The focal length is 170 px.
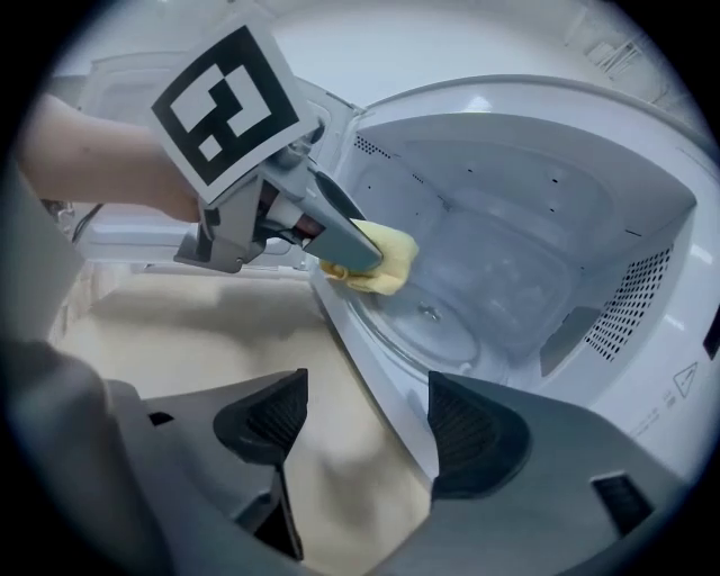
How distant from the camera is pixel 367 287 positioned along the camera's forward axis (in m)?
0.177

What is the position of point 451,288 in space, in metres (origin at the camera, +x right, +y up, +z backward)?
(0.193, -0.003, -0.343)

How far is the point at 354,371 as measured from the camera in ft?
0.558

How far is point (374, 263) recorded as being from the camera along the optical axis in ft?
0.519

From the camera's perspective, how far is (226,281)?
195 millimetres

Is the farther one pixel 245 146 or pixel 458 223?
pixel 458 223

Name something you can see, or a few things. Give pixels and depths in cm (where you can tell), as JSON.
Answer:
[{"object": "glass turntable plate", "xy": [456, 327]}, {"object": "cloth", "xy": [395, 257], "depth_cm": 16.3}]

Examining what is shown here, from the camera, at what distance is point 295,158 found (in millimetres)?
98

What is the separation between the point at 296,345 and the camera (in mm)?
170

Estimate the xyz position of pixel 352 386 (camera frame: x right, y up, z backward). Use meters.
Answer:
(-0.010, -0.099, -0.155)

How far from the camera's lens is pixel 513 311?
0.792 ft

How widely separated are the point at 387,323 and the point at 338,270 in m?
0.075

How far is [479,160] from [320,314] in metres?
0.278

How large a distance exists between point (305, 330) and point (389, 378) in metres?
0.116

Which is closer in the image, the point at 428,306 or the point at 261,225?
the point at 261,225

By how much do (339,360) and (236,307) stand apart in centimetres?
13.5

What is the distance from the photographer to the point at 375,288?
0.582 ft

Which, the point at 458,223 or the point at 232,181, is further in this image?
the point at 458,223
